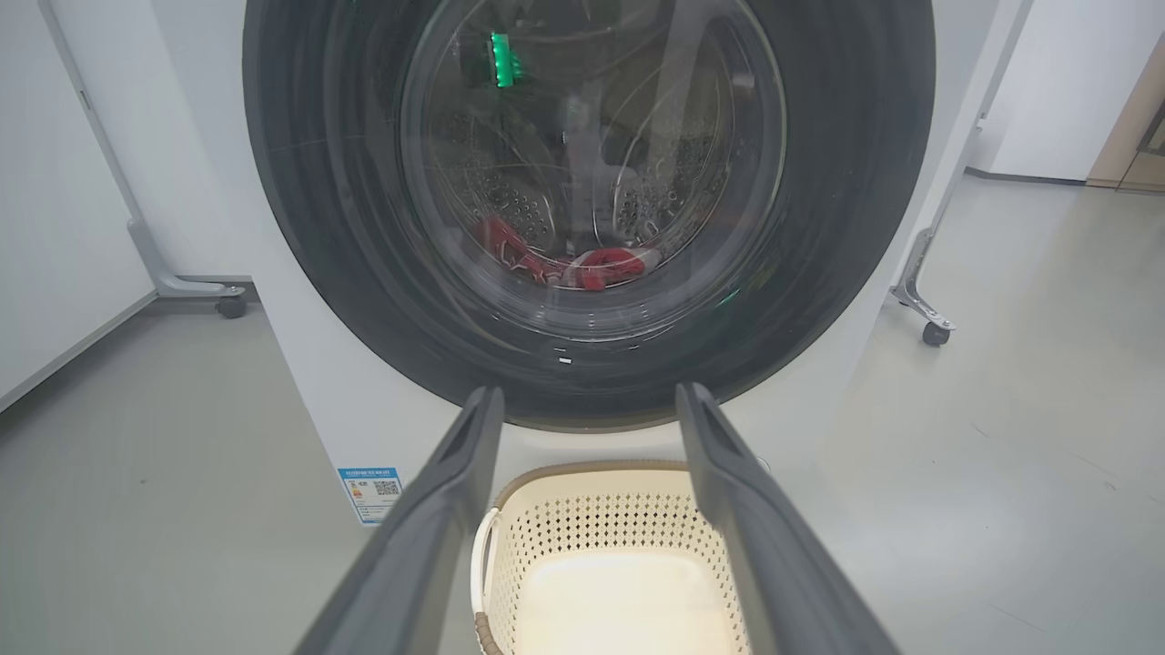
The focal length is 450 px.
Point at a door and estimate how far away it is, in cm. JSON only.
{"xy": [846, 228], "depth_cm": 33.9}
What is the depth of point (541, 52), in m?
0.339
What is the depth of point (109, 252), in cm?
82.8
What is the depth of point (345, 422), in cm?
45.3
